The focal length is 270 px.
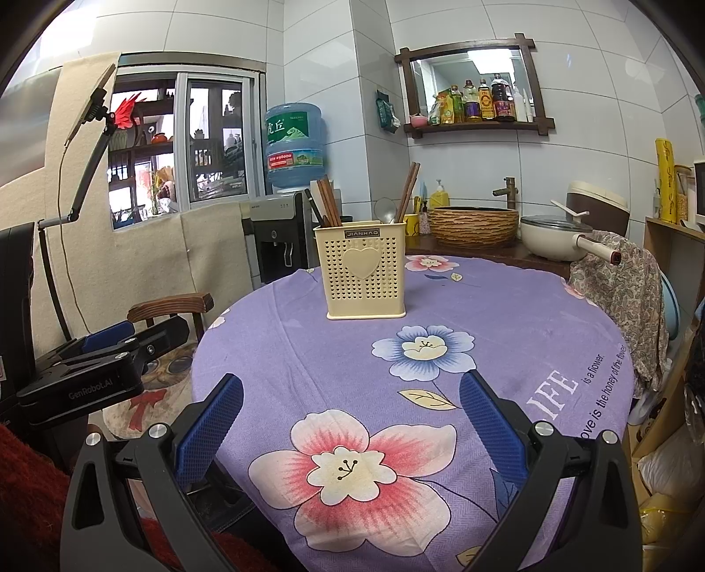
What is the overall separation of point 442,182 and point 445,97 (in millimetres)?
461

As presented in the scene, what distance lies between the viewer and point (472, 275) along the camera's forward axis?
609 millimetres

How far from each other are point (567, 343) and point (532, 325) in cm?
7.0

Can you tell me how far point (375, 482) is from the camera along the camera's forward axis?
16.7cm

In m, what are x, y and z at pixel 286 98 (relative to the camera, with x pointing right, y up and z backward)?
(-0.358, 1.085, -1.156)

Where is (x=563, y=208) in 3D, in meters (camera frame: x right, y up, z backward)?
(0.722, 0.300, -0.679)

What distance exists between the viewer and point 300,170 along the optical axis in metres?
1.03

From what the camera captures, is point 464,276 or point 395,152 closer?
point 464,276

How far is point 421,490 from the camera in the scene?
15.4 centimetres

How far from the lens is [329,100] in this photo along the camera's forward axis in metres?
1.02

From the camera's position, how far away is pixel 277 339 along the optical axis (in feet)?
1.32

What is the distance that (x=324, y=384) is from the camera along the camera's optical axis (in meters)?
0.29

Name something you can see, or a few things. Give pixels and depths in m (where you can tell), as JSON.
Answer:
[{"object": "pan", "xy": [558, 237], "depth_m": 0.637}, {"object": "woven basket", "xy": [473, 224], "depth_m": 0.846}, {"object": "cloth-covered chair", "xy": [625, 291]}, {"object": "spoon", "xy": [385, 208], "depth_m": 1.193}]

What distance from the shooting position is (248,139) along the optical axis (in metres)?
1.11

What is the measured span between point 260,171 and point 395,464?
136.9 cm

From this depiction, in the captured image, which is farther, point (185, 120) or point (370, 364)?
point (185, 120)

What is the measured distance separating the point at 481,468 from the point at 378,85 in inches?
55.97

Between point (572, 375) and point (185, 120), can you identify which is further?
point (185, 120)
